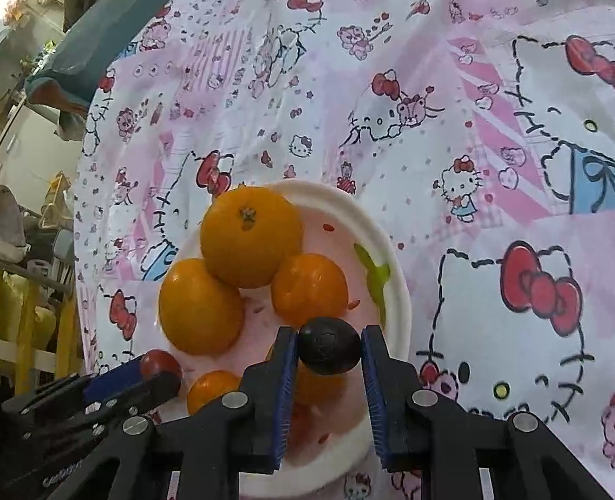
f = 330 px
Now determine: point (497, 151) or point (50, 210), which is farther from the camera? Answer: point (50, 210)
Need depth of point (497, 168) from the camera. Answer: 5.9 inches
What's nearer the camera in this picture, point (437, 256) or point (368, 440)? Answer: point (368, 440)
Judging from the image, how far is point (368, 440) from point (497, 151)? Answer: 6.3 inches
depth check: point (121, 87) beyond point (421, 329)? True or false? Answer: true
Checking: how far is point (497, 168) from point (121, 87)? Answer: 18.0 inches
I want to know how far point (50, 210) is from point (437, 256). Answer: 83.9 inches
